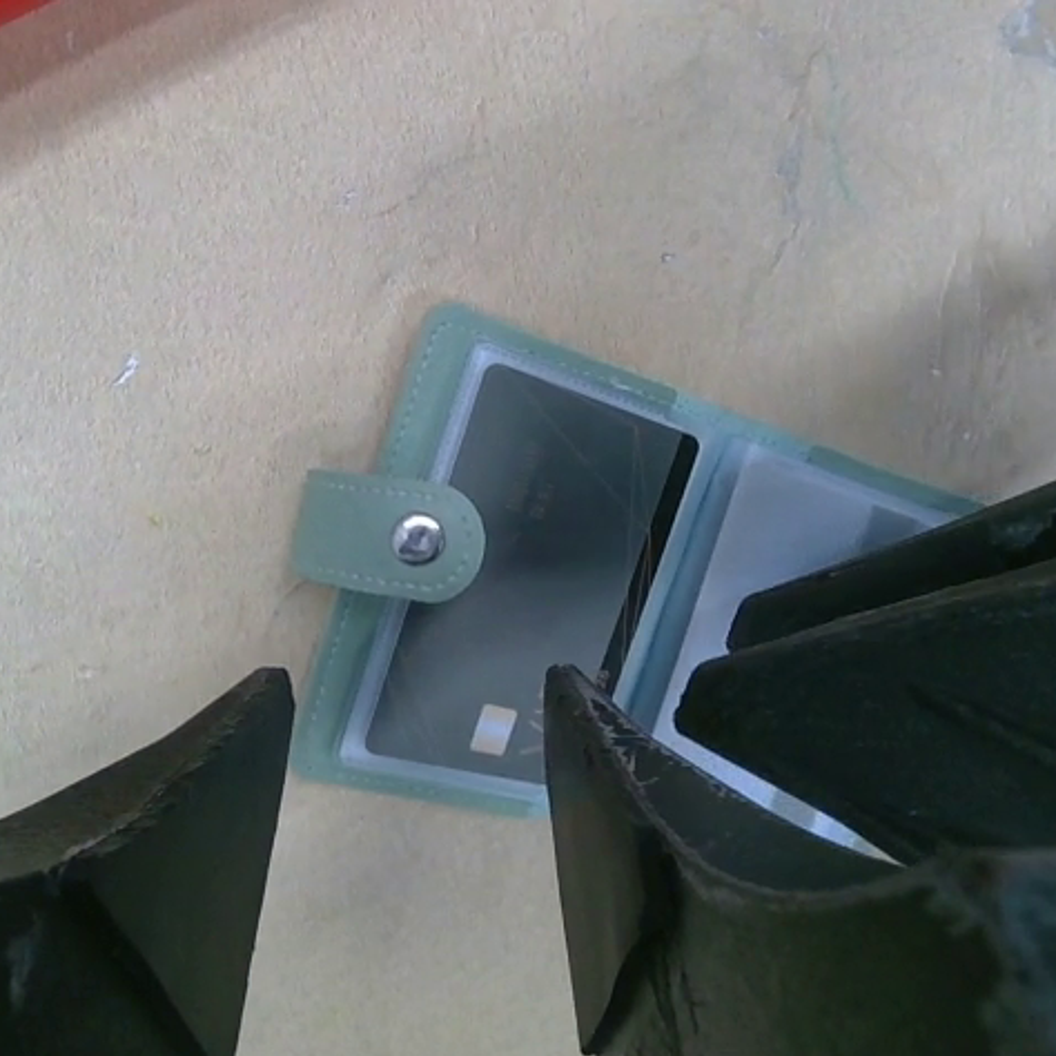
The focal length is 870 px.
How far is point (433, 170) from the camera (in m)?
0.176
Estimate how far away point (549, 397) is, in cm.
18.2
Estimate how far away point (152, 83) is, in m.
0.159
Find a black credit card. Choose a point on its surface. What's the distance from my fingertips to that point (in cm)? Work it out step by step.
Where the fingertips would meet: at (415, 688), depth ≈ 14.8 cm
Black credit card: at (573, 480), depth ≈ 18.6 cm
Forward = object depth − fingertip depth = 18.6 − 14.8 = 3.8 cm
Right of the fingertips ≈ 3.2 cm
Down from the fingertips ≈ -3.8 cm
Total distance = √(forward² + right² + down²) = √(3.8² + 3.2² + (-3.8)²) = 6.3 cm
